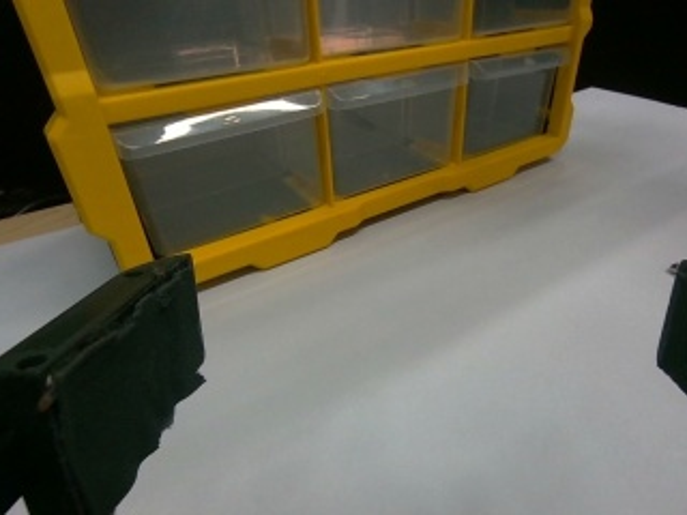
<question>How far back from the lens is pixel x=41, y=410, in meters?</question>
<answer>around 0.059 m</answer>
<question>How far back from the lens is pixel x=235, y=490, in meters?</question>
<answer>around 0.191 m</answer>
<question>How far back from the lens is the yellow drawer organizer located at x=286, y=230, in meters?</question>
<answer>around 0.312 m</answer>
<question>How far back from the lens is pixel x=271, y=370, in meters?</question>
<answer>around 0.244 m</answer>
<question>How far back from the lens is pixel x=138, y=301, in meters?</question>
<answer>around 0.078 m</answer>
